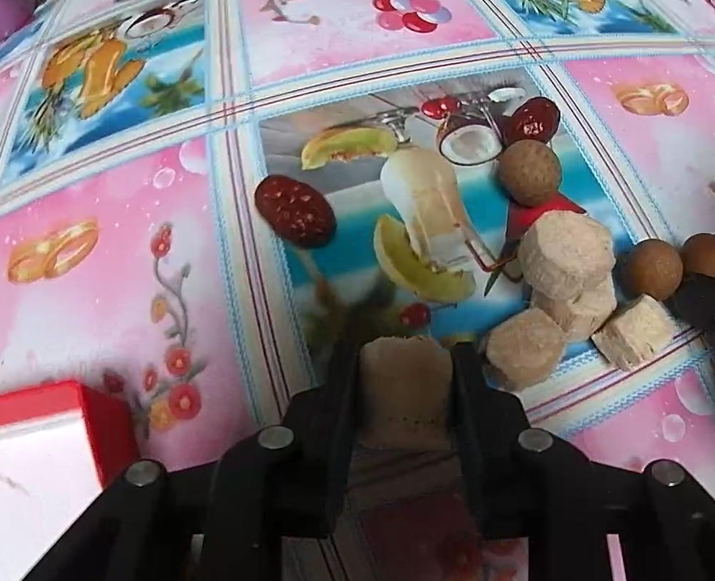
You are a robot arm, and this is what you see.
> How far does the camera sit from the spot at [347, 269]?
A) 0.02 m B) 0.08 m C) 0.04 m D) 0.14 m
D) 0.14 m
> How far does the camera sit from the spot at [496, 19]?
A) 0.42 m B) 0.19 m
B) 0.19 m
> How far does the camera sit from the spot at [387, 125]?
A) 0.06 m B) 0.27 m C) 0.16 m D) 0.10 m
C) 0.16 m
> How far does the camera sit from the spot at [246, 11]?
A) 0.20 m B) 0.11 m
A) 0.20 m
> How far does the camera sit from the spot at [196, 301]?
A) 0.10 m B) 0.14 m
B) 0.14 m
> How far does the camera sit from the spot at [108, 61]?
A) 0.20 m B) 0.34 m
A) 0.20 m
